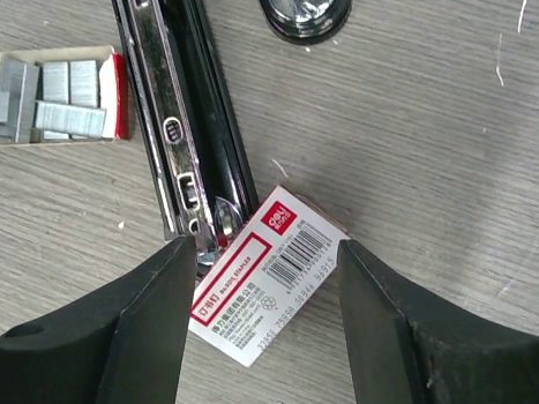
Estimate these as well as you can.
the box at column 282, row 255 estimated length (centimetres) ... 6.8
the silvery staple strip at column 76, row 120 real width (centimetres) ... 1.2
estimated width of the box at column 282, row 255 (centimetres) ... 3.7
